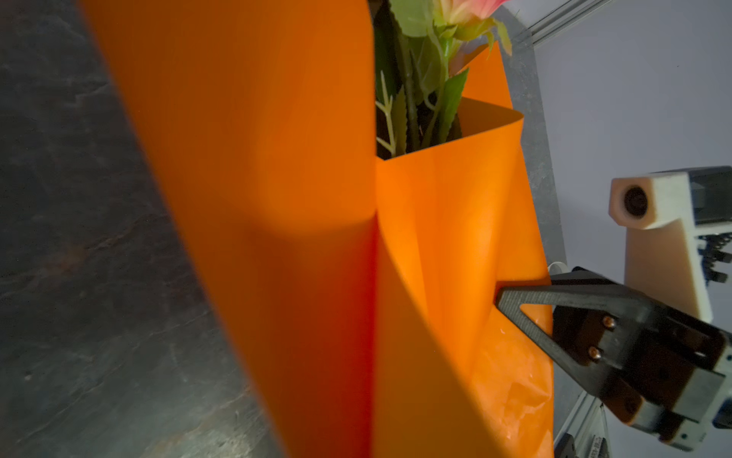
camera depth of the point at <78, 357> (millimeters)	120
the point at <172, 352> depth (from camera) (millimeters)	140
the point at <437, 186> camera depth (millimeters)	113
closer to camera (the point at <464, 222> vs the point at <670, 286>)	point at <464, 222>
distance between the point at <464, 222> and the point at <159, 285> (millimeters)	164
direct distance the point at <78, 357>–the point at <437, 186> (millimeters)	181
